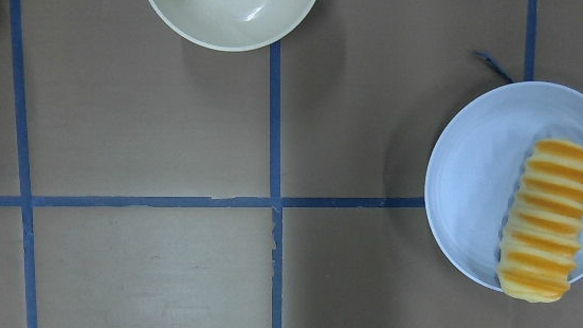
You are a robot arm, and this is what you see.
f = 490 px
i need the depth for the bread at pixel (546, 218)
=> About 43.6 cm.
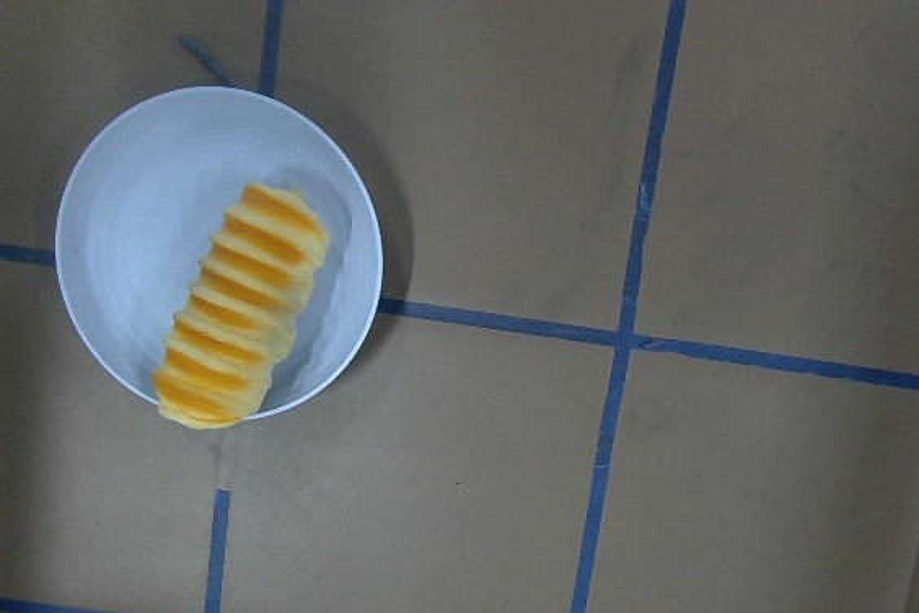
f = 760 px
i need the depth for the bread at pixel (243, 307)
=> About 43.7 cm.
